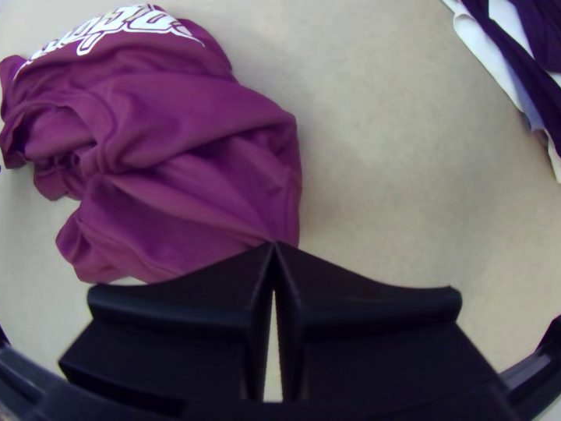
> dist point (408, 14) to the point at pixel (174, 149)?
25.0 cm
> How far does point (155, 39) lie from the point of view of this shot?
13.3 cm
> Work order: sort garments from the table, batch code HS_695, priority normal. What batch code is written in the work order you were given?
The batch code in the work order is HS_695.
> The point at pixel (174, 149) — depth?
13.5 cm
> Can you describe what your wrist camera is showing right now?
A crumpled magenta-purple cloth with white lettering lies on a plain beige surface. Some dark purple and white fabric is partly visible in the top right corner. The dark fingers of my gripper reach in from the bottom of the view.
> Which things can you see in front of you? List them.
Crumpled magenta-purple cloth, dark purple and white fabric, beige surface, dark gripper fingers
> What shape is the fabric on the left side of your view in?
An irregular, crumpled heap
